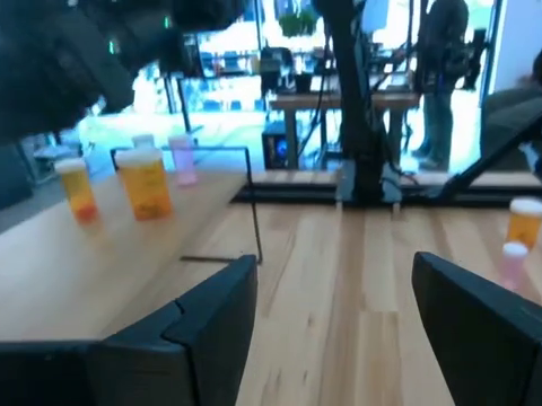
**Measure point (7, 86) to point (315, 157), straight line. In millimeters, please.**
Around 2760 mm.

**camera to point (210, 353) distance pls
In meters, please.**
0.069 m, roughly.

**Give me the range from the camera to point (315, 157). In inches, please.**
I'd estimate 115.1 in.

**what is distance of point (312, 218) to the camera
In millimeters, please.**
About 685 mm.

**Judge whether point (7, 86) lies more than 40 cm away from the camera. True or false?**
false

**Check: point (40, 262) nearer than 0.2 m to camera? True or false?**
false

